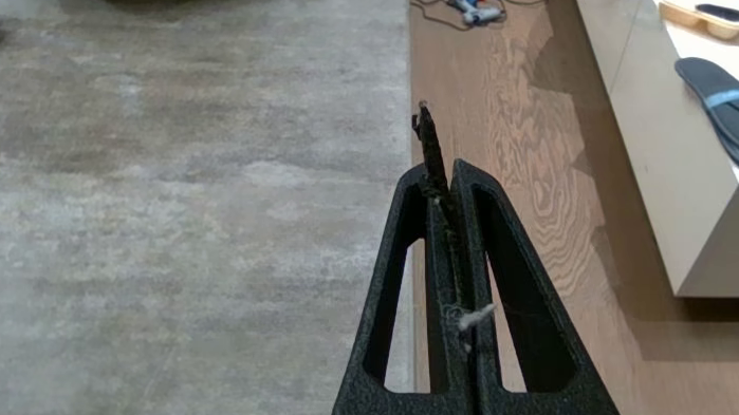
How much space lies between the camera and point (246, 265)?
139.2 cm

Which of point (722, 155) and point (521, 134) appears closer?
point (722, 155)

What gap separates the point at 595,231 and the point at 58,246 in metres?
1.131

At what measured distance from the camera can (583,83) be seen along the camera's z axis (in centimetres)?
180.8

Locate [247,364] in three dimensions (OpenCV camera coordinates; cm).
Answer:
(-22.0, 28.7, 124.2)

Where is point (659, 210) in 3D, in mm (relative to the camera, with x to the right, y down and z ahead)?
(559, 7, 1301)

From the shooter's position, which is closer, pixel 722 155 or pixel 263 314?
pixel 722 155

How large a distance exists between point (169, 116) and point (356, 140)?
1.541 ft

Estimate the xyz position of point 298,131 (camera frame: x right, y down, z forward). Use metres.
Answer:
(-0.170, -0.182, 1.664)

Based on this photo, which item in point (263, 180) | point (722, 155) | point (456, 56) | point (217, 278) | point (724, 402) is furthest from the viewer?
point (456, 56)

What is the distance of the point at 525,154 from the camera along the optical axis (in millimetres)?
1626

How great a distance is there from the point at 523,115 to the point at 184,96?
86.1cm

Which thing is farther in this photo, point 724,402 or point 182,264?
point 182,264

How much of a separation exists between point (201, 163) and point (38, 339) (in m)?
0.520

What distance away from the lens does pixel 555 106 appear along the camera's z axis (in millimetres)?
1747

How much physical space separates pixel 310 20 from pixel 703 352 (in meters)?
1.349

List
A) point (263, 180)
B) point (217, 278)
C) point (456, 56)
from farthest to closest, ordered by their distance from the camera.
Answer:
point (456, 56), point (263, 180), point (217, 278)

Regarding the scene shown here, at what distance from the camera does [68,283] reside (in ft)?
4.468

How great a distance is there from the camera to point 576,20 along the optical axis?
2009mm

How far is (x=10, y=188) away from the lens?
1531 millimetres

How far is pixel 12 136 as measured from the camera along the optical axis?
1.641 metres

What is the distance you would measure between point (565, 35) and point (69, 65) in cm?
136.8

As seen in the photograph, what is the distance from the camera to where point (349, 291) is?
1349 millimetres
